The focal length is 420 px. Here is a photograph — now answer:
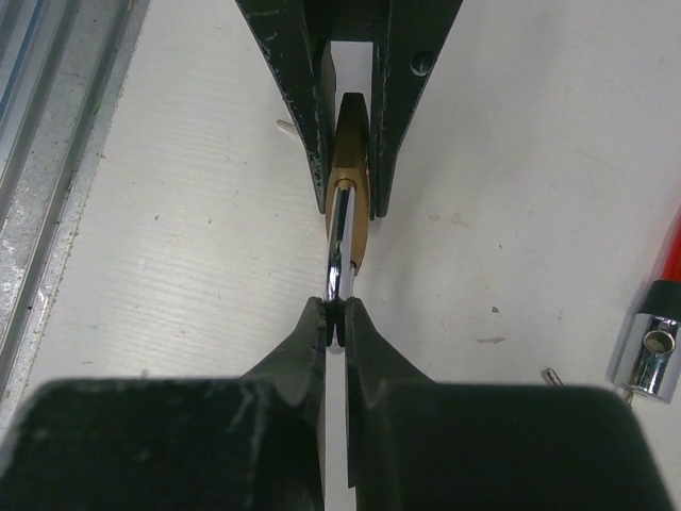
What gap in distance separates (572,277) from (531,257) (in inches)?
1.01

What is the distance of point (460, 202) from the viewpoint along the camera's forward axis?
232 mm

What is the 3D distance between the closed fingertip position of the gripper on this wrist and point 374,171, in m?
0.060

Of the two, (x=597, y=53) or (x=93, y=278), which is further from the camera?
(x=597, y=53)

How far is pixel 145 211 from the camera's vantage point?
0.225 metres

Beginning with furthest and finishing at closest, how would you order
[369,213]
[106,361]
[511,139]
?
[511,139]
[106,361]
[369,213]

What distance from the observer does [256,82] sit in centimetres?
23.7

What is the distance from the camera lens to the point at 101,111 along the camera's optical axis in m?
0.234

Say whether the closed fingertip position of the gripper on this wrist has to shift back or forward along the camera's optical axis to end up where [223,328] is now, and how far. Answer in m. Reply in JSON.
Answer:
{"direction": "forward", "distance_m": 0.069}

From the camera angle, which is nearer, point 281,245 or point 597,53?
point 281,245

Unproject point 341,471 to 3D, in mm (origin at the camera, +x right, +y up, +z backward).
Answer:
(-1, -109, -212)

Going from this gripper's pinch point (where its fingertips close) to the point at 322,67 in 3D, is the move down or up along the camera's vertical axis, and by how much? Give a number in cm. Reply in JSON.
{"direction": "up", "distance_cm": 8.5}

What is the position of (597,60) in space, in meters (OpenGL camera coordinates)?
(0.153, 0.119, -0.246)

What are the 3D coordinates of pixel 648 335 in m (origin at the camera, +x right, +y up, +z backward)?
(0.155, -0.039, -0.207)

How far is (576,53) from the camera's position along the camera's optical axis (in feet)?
0.807

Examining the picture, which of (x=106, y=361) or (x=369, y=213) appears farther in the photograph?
(x=106, y=361)

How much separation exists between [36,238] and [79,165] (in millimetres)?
46

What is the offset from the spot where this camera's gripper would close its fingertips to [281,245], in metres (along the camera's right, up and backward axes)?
(-0.031, 0.025, -0.076)

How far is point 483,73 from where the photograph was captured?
24.2 cm

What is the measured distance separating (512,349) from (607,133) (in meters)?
0.139

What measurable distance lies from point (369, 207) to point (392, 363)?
112 mm

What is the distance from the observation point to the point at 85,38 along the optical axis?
0.240 meters

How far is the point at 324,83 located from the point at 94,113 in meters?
0.159

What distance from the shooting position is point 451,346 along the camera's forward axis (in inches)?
8.72

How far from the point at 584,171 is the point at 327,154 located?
16.1cm

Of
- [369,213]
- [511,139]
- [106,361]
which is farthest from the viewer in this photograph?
[511,139]

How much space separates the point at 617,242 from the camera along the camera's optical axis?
0.232m
